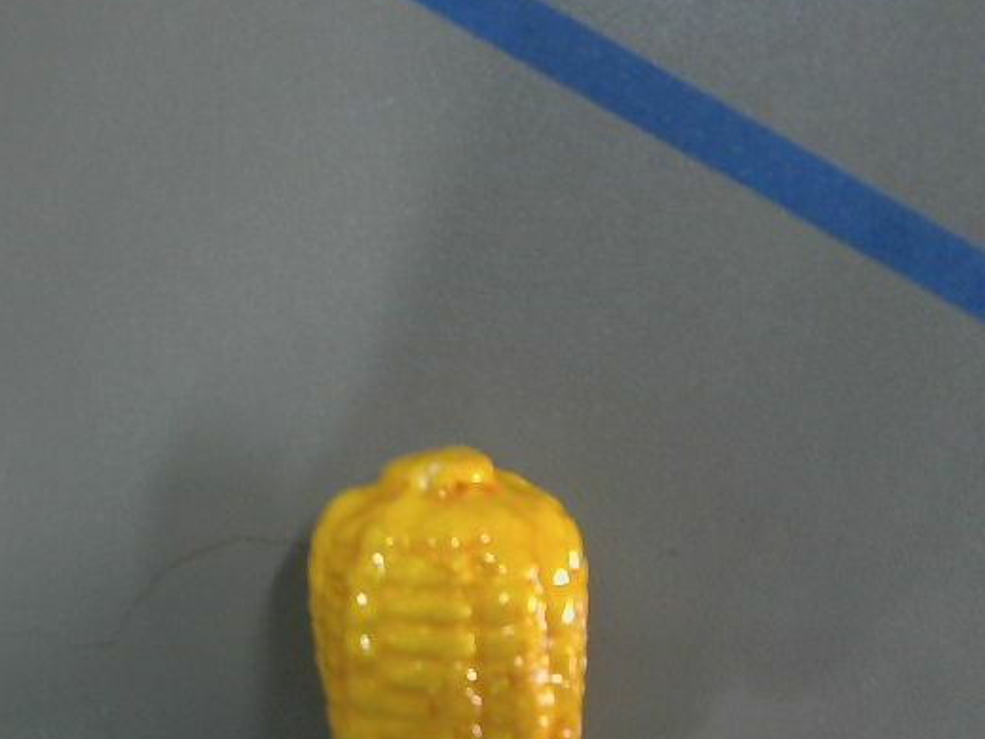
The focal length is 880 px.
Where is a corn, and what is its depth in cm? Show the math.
Position in the image: (446, 567)
Endpoints: (315, 644), (585, 644)
Apparent size = 585 - 315 = 270 px
Physical size ≈ 4.0 cm
Depth = focal length * physical size / apparent size = 880 * 4.0 / 270 = 13.0 cm
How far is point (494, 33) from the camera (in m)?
0.15
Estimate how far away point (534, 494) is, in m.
0.13
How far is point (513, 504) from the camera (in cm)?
13.0
